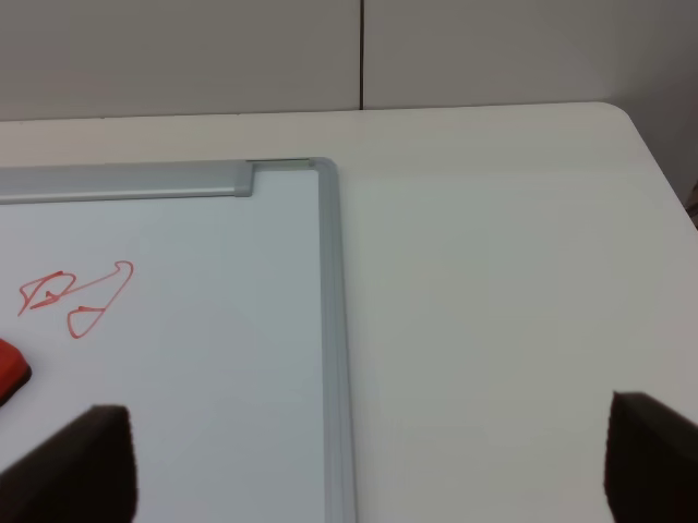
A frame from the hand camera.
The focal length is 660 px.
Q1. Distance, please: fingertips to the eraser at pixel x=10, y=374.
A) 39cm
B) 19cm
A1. A)

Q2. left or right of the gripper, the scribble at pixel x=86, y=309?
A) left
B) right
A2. A)

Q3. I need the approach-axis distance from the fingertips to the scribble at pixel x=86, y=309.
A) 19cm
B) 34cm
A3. B)

